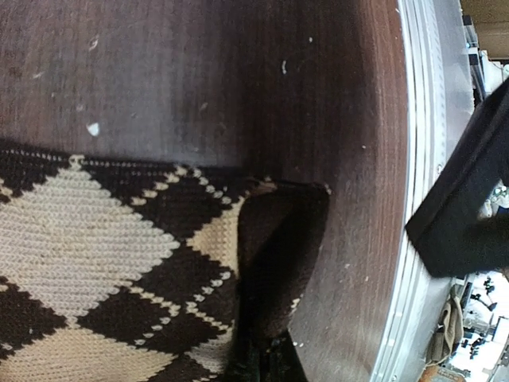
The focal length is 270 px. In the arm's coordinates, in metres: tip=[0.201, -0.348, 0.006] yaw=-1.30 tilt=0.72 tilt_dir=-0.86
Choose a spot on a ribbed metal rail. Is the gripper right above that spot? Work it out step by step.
Ribbed metal rail: at (410, 199)
Where the gripper would land: (251, 328)
Gap right in the image ≈ 0.163 m
Gap up in the image ≈ 0.038 m
Image right, in the arm's axes = (cos(yaw), sin(yaw)) = (cos(-1.30), sin(-1.30)) = (0.267, -0.964)
Image up, in the arm's axes = (-sin(yaw), cos(yaw)) = (0.964, 0.267)
Move = gap right * image right + gap up * image up = 0.163 * (0.267, -0.964) + 0.038 * (0.964, 0.267) = (0.080, -0.147) m
New position = tip + move = (0.201, -0.348) + (0.080, -0.147) = (0.281, -0.495) m
Distance to move = sqrt(0.080^2 + (-0.147)^2) = 0.167 m
Lined up (within 0.02 m)? 0.167 >= 0.02, so no
